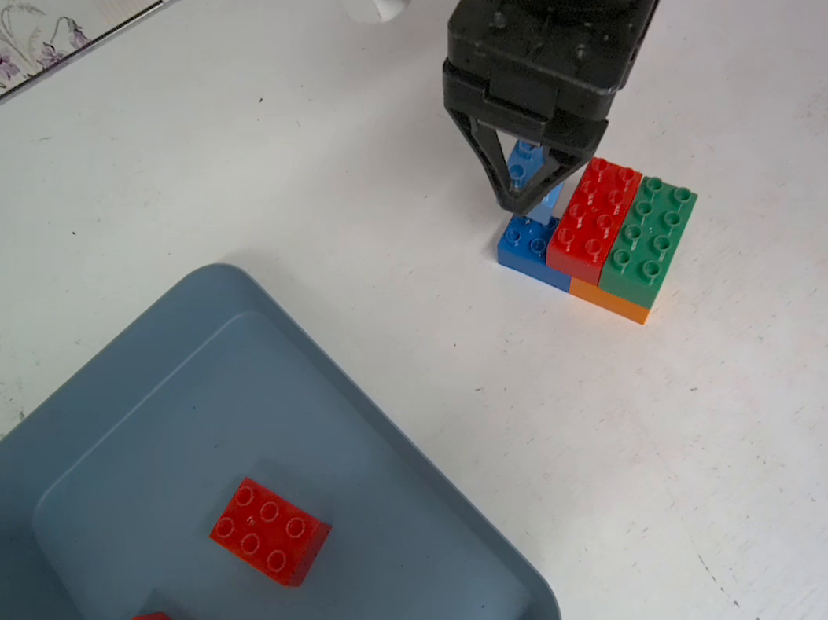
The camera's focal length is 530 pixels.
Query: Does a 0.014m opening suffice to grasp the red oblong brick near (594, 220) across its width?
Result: no
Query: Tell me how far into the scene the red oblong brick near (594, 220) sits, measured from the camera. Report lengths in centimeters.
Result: Around 29.1cm.
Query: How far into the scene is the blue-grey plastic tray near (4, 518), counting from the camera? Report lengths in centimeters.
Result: Close to 28.7cm.
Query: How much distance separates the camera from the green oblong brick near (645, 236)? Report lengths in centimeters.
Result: Around 28.7cm.
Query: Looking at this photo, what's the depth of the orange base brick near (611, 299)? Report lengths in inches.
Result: That's 12.0in.
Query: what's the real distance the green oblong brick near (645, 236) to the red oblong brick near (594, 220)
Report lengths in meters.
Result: Somewhere around 0.028m.
